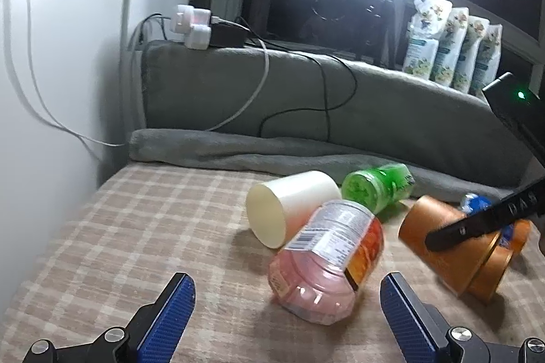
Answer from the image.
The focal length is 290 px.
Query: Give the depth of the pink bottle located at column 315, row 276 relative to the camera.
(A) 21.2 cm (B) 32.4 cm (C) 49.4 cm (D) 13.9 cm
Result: (A)
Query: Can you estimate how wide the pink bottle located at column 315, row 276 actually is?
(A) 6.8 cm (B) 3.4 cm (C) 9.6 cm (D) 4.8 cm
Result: (A)
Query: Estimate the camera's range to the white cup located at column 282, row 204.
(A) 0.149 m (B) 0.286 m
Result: (B)
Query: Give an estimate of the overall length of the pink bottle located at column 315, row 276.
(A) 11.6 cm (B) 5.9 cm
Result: (A)
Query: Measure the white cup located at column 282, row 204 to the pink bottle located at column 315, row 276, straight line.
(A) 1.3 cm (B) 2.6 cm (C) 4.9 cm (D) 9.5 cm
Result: (D)
